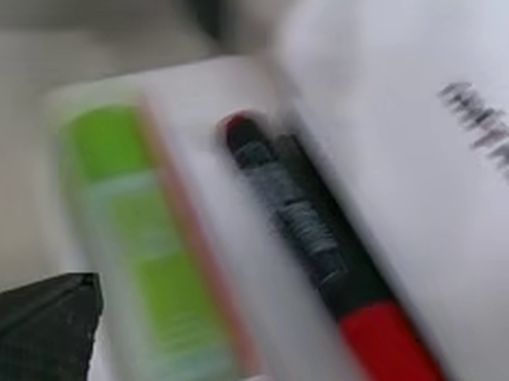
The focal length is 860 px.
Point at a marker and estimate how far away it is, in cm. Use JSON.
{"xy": [371, 323], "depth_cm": 23.5}
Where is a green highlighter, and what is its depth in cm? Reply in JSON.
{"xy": [174, 351], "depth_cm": 24.3}
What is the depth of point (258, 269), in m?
0.267
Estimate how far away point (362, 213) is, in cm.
26.8
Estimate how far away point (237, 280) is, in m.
0.264
